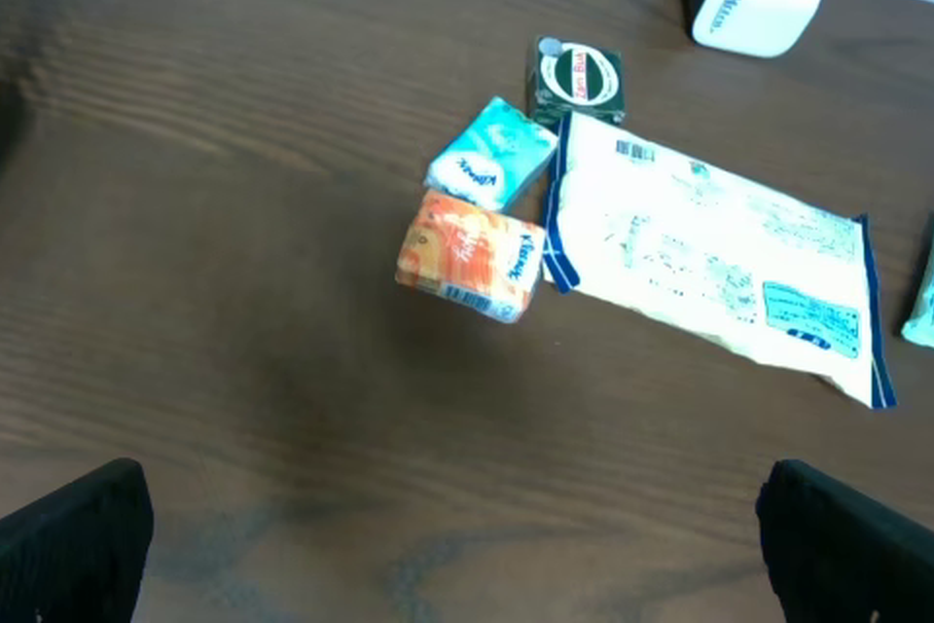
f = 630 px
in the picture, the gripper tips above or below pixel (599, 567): above
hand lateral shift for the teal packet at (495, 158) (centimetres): 3 to the right
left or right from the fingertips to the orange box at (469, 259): right
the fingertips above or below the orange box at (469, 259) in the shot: below
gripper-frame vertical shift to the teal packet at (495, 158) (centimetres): 3 down
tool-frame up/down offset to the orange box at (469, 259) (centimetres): 7 down
